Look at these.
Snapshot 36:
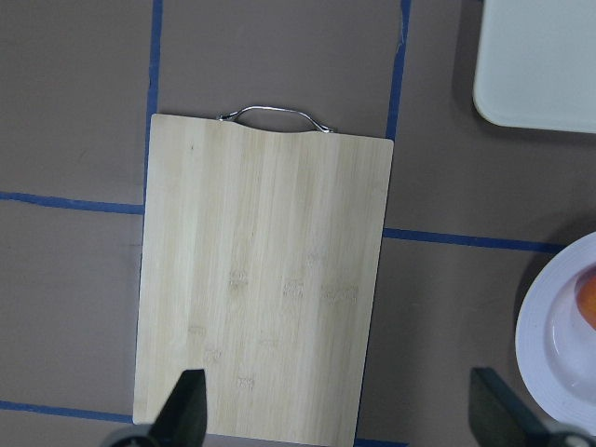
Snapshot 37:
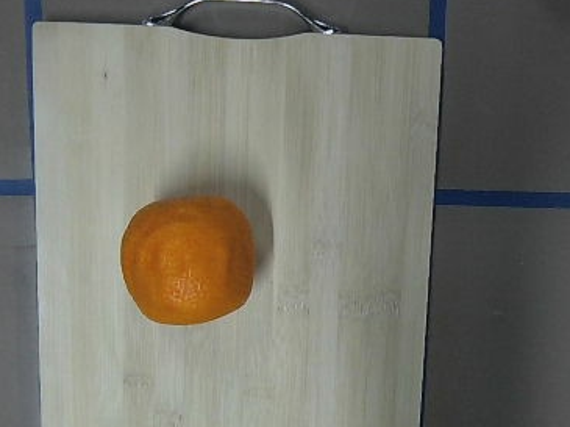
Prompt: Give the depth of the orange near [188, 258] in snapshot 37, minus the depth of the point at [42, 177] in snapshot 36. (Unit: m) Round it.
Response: -0.07 m.

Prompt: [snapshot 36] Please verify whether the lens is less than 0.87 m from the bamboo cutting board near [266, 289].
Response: Yes.

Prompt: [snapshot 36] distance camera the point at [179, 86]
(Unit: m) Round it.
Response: 0.44 m.

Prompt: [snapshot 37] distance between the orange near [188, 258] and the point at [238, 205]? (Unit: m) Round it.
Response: 0.08 m.

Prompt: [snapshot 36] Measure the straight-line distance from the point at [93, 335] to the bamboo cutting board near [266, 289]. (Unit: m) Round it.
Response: 0.20 m.

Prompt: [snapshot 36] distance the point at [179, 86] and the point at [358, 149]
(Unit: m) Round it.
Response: 0.19 m.

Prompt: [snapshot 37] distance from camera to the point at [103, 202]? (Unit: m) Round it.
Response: 0.46 m.

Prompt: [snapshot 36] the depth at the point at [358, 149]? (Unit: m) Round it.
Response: 0.43 m.

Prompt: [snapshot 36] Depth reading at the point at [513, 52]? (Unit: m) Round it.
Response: 0.42 m.

